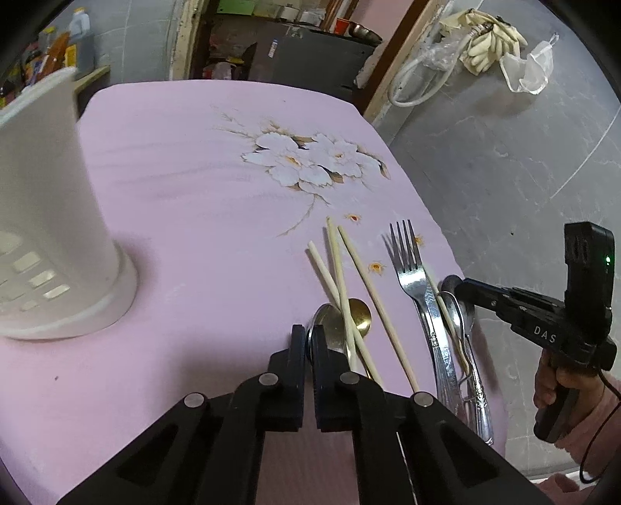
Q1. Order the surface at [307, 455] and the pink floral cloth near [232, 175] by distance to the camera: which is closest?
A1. the surface at [307, 455]

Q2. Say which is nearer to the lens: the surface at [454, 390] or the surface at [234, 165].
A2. the surface at [454, 390]

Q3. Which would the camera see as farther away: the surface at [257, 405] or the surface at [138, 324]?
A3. the surface at [138, 324]

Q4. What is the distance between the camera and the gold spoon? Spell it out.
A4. six inches

